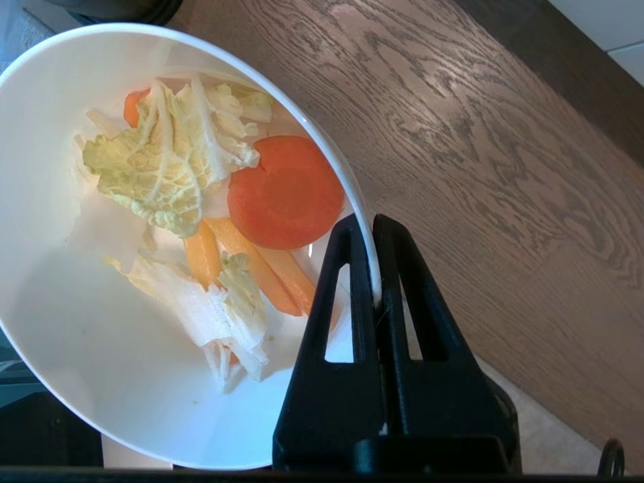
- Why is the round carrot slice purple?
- The round carrot slice isn't purple; it is orange.
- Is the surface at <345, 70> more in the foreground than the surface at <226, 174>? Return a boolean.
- false
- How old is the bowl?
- Can't tell from the photo.
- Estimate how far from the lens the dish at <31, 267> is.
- 142 mm
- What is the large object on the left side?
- It is a white bowl with pieces of vegetables in it.
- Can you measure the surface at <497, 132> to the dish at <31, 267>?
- 715 mm
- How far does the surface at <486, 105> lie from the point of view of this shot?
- 700 mm
